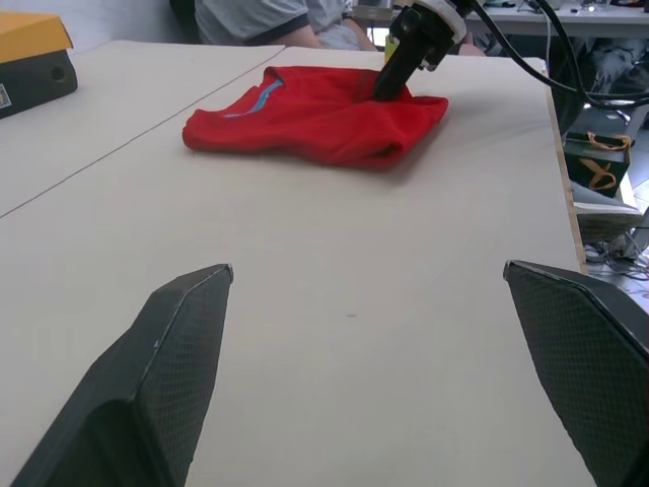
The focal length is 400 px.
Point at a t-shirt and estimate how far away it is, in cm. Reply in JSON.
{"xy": [228, 22], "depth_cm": 91.7}
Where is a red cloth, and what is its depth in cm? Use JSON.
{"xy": [316, 114], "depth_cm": 38.7}
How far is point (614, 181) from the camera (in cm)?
113.4
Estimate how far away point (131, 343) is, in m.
0.062
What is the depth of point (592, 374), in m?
0.068
